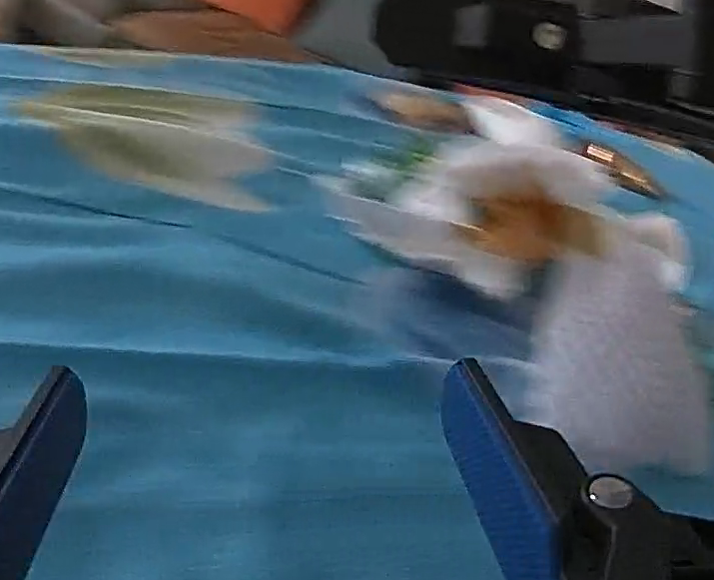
The distance between the lens and pixel (13, 375) is 0.18 m.
The distance between the lens and the blue tablecloth at (79, 287) is 0.22 m.
The distance between the lens and pixel (361, 157) is 0.41 m.
The distance between the lens and pixel (648, 537) is 0.07 m.
